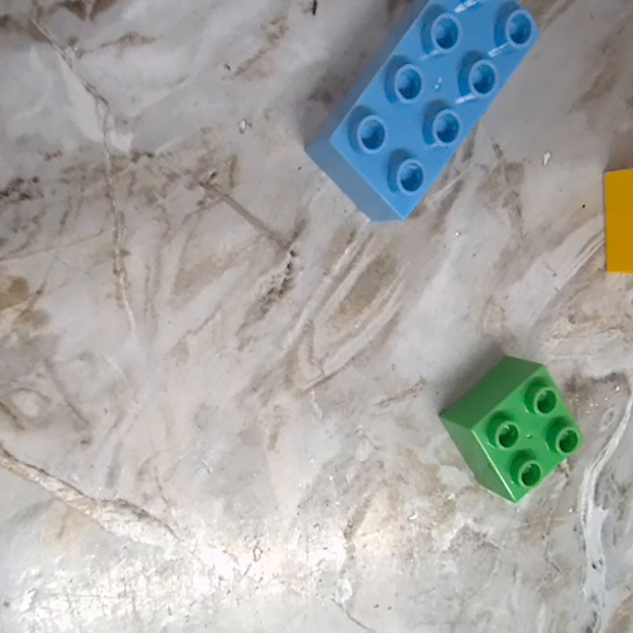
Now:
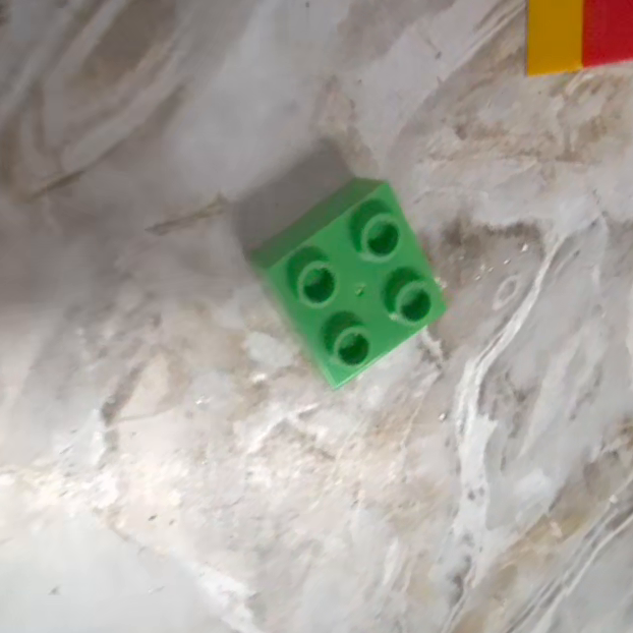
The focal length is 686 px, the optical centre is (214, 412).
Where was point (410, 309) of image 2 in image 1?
[563, 444]
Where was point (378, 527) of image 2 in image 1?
[531, 596]
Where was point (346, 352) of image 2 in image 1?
[525, 477]
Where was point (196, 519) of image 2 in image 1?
[406, 604]
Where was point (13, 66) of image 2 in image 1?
[296, 313]
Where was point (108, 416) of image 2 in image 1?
[348, 535]
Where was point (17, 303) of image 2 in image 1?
[292, 464]
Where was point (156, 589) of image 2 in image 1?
out of view
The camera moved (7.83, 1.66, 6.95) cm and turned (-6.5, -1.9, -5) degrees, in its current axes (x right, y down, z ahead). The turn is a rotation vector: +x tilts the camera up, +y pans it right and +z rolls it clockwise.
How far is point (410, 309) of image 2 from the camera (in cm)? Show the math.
Match in image 1: (563, 444)
Lens distortion: small, but non-square pixels can throw off triangulation
Estimated depth: about 15.3 cm
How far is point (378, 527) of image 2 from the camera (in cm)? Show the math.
Match in image 1: (531, 596)
Lens distortion: small, but non-square pixels can throw off triangulation
Estimated depth: about 19.5 cm
